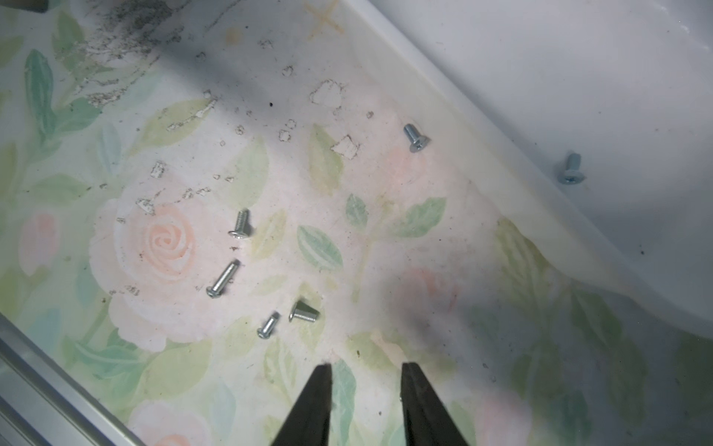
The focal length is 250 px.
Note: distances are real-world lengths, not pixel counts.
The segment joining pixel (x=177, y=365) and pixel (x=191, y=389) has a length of seventeen millimetres.
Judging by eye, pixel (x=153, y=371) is one hundred seventy-one millimetres from the camera.
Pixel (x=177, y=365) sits one hundred sixty-nine millimetres from the camera.
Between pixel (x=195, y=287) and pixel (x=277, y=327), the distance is sixty-three millimetres.
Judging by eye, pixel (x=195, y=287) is one hundred seventy-one millimetres from the camera.
